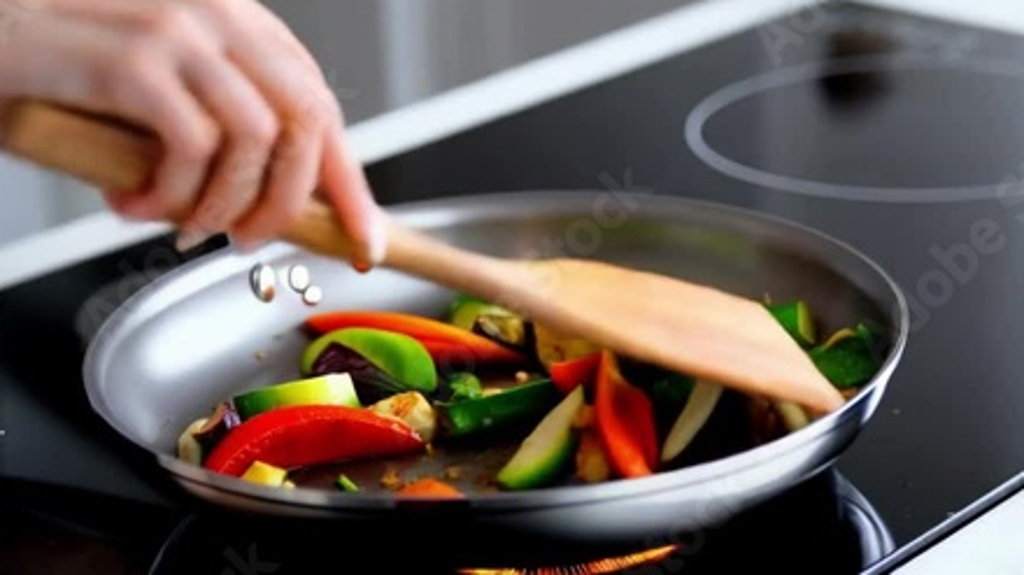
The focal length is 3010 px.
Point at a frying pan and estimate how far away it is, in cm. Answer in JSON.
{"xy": [650, 233], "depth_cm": 110.3}
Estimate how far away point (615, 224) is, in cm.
110.4
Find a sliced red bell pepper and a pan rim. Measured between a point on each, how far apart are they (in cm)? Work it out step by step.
Sliced red bell pepper: at (427, 334), depth ≈ 106.8 cm
Pan rim: at (508, 210), depth ≈ 111.1 cm
Difference in the image plane ≈ 5.3 cm
Depth difference = 111.1 − 106.8 = 4.3 cm
Distance = √(difference in the image plane² + depth difference²) = √(5.3² + 4.3²) = 6.8 cm
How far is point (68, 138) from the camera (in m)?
0.86
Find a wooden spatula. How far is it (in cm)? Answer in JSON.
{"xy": [513, 285], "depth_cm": 97.7}
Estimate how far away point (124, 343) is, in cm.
102.7
